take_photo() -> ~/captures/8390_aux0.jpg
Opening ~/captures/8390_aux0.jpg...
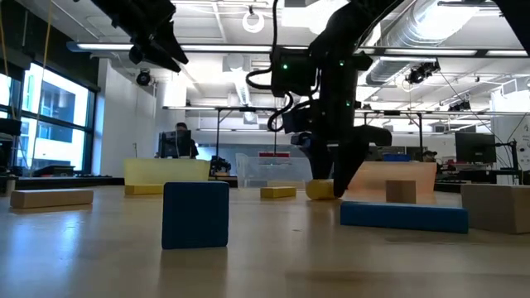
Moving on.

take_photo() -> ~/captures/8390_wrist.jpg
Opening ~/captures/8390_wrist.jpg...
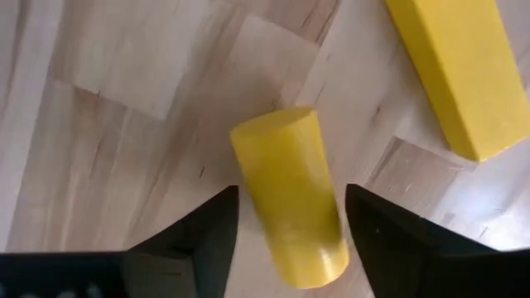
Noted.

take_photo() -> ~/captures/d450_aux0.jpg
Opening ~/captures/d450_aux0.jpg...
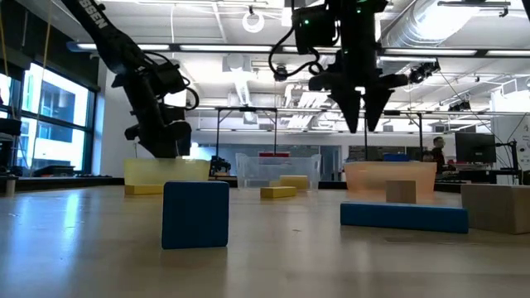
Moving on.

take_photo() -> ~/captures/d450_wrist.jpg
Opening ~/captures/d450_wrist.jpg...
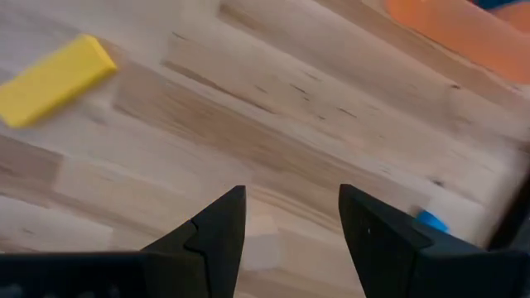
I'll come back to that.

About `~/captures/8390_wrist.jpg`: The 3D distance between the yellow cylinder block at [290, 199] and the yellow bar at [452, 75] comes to 74 millimeters.
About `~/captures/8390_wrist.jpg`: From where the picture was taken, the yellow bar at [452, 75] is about 96 millimeters away.
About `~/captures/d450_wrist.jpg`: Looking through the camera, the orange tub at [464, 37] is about 231 millimeters away.
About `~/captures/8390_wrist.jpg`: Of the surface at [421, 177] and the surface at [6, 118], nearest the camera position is the surface at [6, 118].
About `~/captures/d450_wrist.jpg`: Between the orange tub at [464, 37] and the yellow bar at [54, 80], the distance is 319 millimeters.
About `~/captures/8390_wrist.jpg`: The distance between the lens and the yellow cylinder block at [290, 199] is 85 millimeters.
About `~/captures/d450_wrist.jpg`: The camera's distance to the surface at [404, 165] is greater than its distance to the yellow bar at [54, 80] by 72 millimeters.
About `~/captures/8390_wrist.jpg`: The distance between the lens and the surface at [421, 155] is 121 millimeters.
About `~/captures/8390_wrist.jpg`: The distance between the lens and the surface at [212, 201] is 90 millimeters.
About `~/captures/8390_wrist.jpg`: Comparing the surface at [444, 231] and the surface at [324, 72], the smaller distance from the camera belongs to the surface at [444, 231].
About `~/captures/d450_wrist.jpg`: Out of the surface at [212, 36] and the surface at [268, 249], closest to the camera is the surface at [212, 36].
